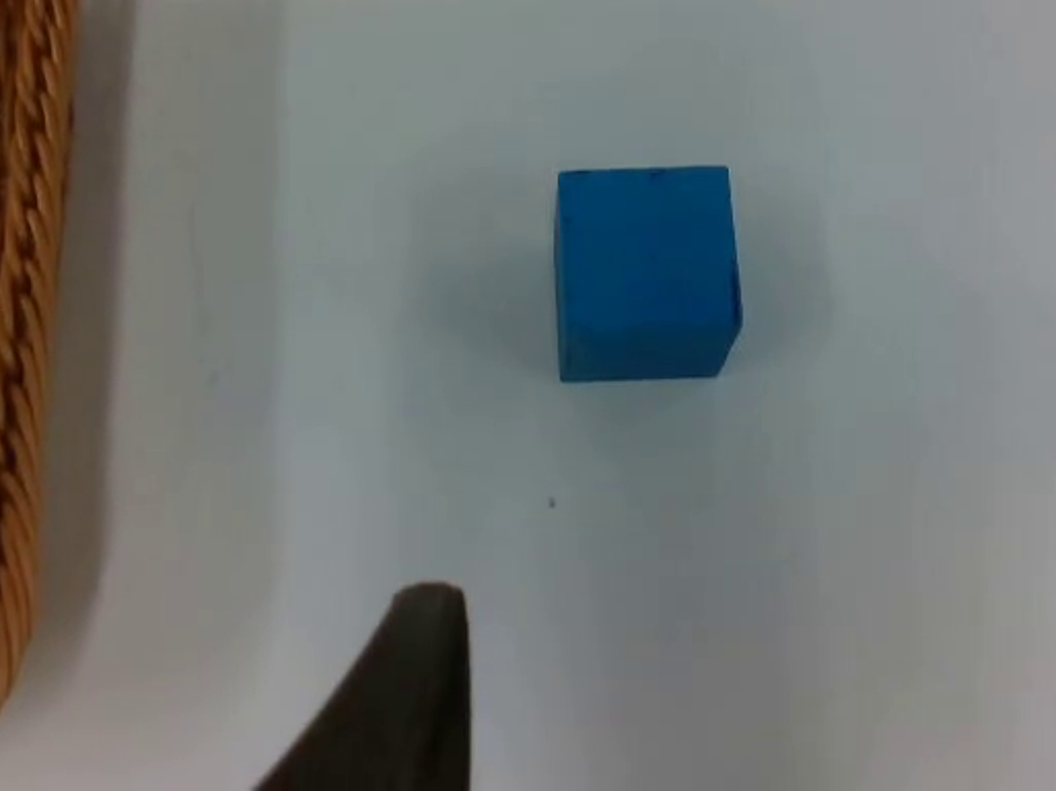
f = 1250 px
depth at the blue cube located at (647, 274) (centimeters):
35
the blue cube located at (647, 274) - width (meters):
0.05
